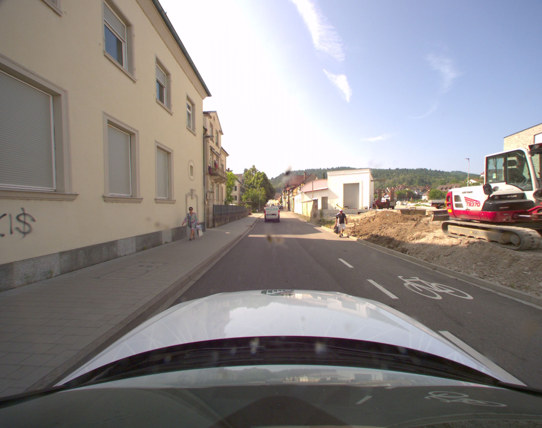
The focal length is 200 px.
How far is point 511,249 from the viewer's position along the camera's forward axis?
4850 mm

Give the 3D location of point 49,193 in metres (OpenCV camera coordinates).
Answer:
(-4.91, -0.42, 4.42)

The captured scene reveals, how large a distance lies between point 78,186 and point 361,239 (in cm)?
1079

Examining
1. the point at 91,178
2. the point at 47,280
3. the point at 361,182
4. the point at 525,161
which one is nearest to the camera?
the point at 47,280

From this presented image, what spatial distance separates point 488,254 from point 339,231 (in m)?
7.28

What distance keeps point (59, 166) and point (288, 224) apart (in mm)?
16958

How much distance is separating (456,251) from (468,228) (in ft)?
3.45

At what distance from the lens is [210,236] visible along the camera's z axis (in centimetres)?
1152

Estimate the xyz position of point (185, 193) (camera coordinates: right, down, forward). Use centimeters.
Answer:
(-479, -104, 1088)

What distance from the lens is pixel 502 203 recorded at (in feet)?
17.3

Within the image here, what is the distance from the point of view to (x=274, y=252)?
303 inches

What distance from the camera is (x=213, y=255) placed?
675cm

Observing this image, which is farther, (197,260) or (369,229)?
(369,229)

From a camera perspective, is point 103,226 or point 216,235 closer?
point 103,226

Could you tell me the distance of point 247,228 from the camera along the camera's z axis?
17.6 metres

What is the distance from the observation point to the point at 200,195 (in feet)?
42.8

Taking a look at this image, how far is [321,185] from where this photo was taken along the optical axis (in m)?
45.0

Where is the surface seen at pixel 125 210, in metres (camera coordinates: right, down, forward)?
(-4.78, -0.06, 6.49)

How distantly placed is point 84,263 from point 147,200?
123 inches

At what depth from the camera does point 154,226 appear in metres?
8.04

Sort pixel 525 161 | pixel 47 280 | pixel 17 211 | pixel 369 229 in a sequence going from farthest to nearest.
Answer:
pixel 369 229 > pixel 525 161 > pixel 47 280 > pixel 17 211

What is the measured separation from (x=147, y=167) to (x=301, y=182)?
5552cm

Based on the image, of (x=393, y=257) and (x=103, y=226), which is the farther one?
(x=393, y=257)
